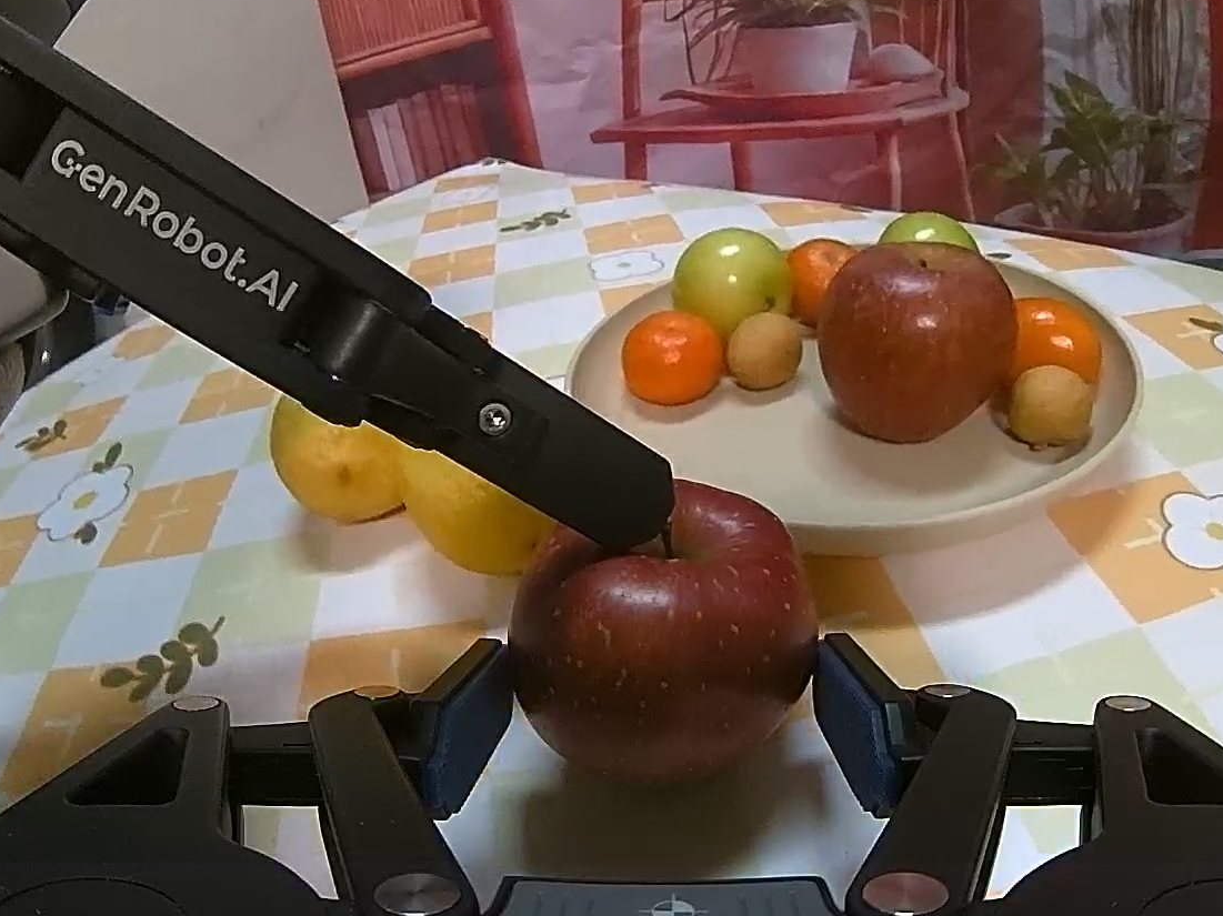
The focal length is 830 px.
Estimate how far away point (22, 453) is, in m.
0.368
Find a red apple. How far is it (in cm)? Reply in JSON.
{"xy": [663, 648], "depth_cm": 12.3}
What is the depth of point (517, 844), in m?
0.166
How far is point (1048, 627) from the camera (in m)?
0.194
